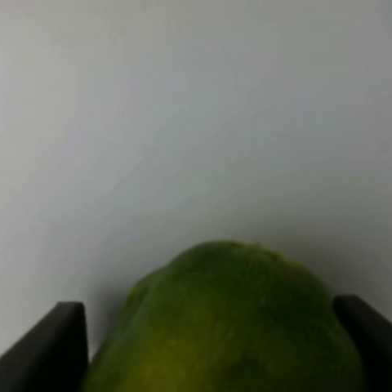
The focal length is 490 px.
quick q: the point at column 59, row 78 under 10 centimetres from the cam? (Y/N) N
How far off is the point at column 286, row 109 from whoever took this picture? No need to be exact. The camera is 14 centimetres from the point at column 286, row 109.
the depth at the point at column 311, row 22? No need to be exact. It's about 14 centimetres away.
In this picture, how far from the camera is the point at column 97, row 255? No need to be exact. The point at column 97, row 255 sits about 14 centimetres away.
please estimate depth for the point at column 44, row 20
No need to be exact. The point at column 44, row 20 sits about 14 centimetres away.
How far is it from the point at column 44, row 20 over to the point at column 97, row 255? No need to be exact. About 7 centimetres.
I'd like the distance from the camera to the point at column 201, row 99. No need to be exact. Around 14 centimetres.
